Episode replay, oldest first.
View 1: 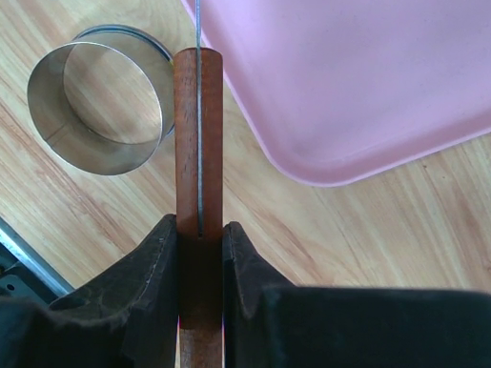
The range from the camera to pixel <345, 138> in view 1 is 22 cm.
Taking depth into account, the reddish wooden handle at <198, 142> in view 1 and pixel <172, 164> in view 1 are 13 cm apart.
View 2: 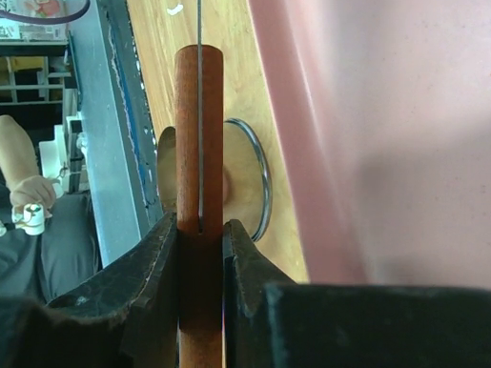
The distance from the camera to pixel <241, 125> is 21 cm.
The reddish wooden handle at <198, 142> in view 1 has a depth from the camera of 11 cm.
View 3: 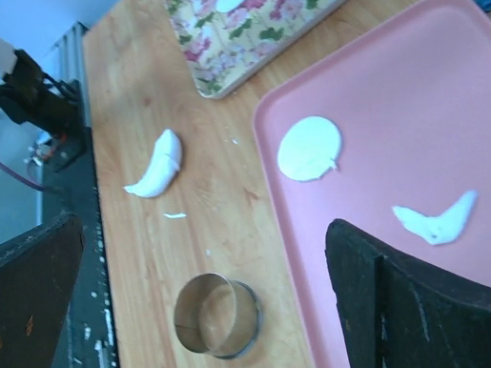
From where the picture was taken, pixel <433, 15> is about 38 cm away.
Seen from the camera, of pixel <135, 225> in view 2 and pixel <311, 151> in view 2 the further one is pixel <135, 225> in view 2.
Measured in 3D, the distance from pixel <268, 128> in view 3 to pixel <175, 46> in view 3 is 26 cm.
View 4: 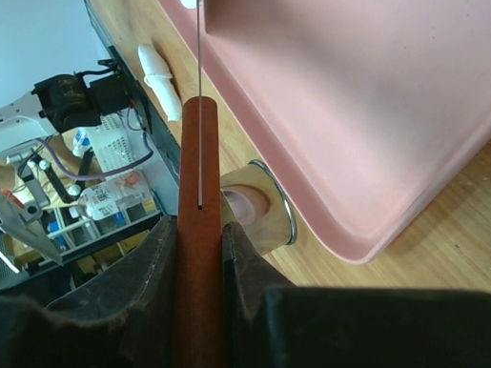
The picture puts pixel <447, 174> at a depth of 13 cm.
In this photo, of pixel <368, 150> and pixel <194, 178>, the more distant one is pixel <368, 150>.
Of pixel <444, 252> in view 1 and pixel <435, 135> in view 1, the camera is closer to pixel <435, 135> in view 1.
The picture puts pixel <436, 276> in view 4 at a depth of 17 cm.
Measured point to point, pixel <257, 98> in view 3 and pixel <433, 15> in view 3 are 19 cm apart.
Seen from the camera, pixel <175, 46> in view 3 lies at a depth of 61 cm.
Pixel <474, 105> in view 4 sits 12 cm from the camera.
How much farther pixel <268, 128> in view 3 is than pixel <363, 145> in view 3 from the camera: 7 cm.
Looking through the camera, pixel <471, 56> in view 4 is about 11 cm away.
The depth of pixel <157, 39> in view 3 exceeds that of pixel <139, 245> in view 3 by 17 cm.
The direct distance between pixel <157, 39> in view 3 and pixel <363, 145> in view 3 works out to 42 cm.
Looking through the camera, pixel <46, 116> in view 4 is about 62 cm away.
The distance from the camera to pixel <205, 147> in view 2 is 12 cm.
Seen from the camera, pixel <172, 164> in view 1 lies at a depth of 24 cm.
